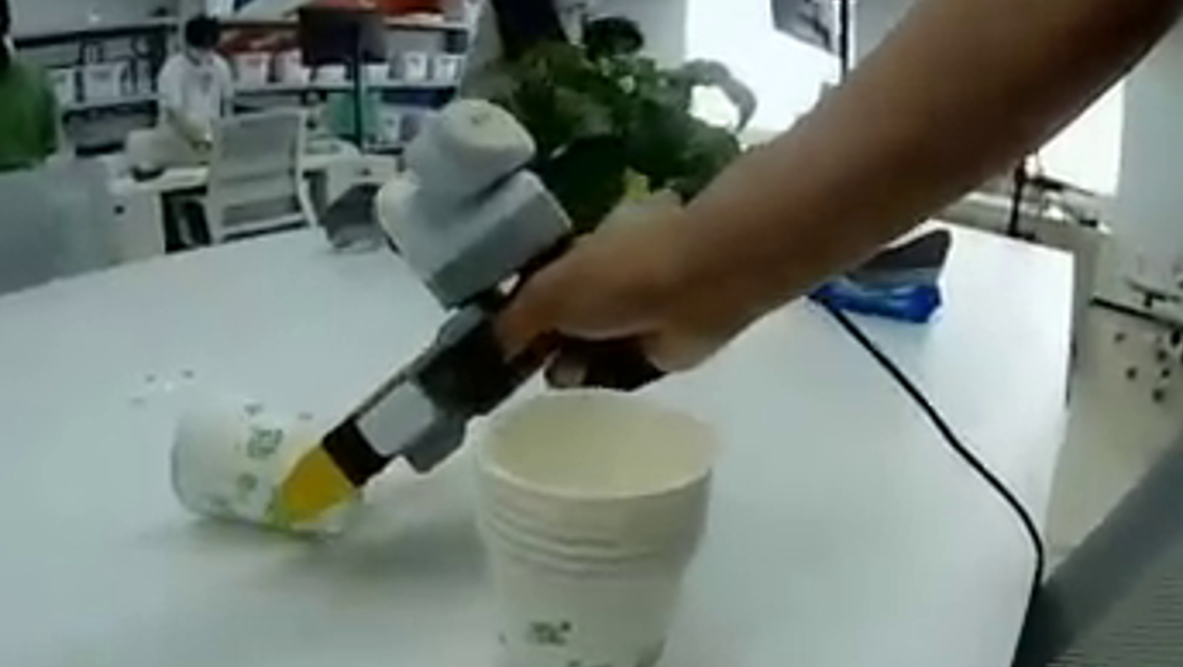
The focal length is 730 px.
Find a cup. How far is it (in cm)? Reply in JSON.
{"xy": [593, 507], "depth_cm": 19.2}
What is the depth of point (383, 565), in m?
0.345
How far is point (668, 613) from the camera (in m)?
0.227
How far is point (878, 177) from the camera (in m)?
0.243
